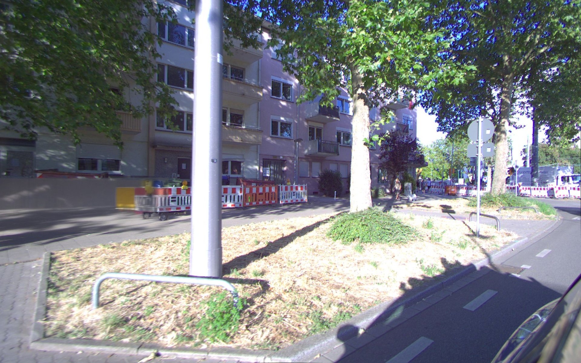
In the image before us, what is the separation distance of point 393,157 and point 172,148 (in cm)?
1982

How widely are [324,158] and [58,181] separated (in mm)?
18760

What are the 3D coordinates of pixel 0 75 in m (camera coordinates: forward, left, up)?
(5.95, 5.66, 1.95)

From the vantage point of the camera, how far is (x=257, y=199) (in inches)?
669

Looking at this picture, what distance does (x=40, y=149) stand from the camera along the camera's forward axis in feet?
44.6

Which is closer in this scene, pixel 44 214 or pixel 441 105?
pixel 44 214

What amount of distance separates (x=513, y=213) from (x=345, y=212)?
926 centimetres

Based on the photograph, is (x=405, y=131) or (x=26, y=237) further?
(x=405, y=131)

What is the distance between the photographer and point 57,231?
8155 millimetres

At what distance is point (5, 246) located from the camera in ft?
21.1

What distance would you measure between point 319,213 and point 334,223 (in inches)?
184

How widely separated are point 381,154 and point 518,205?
15933mm

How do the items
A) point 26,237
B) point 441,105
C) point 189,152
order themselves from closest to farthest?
point 26,237 → point 189,152 → point 441,105

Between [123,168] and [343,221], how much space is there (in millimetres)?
13519

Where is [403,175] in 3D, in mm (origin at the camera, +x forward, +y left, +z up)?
(28735, -11194, 213)

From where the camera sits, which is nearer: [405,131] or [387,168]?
[387,168]

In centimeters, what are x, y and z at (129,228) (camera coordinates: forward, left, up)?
(872, 455, -140)

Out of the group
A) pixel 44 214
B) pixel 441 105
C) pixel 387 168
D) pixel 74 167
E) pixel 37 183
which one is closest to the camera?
pixel 37 183

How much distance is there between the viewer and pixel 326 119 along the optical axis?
24.6 meters

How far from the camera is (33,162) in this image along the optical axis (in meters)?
13.7

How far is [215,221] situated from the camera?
32.7 feet

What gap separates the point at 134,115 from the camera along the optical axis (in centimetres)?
897

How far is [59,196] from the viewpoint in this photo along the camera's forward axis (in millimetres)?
8956
